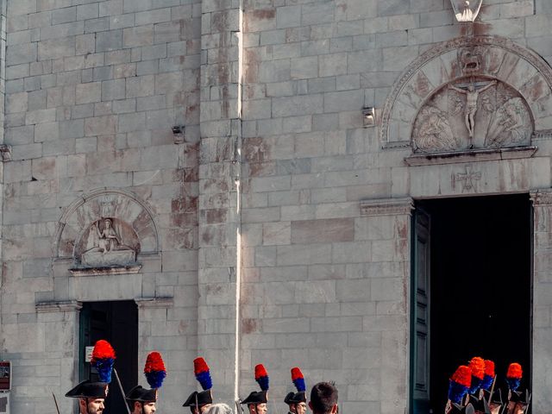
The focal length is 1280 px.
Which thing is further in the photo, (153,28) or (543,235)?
(153,28)

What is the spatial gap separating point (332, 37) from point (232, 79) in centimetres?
184

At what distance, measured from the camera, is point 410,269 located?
19734 millimetres

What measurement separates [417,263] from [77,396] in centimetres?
981

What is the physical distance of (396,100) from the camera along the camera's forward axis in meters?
20.1

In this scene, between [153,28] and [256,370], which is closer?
[256,370]

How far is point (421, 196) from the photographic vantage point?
19.7m

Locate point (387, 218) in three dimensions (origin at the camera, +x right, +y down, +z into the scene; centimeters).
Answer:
(174, 18, 1984)

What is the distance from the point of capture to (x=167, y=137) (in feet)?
72.0

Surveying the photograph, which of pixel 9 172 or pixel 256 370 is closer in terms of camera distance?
pixel 256 370

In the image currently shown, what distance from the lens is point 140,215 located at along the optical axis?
22047 millimetres

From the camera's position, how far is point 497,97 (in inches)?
768

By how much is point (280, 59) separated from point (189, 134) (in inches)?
81.1

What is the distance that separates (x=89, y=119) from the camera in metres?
22.7

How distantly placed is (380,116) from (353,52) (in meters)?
1.20

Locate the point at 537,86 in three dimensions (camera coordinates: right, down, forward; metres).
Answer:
(3.94, -1.81, 19.20)

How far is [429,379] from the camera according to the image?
20984 mm

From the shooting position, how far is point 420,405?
19984 millimetres

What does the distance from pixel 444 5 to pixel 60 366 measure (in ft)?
29.6

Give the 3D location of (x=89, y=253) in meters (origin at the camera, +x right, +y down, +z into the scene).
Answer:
(-3.29, 0.81, 22.47)

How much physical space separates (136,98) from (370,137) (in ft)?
14.9
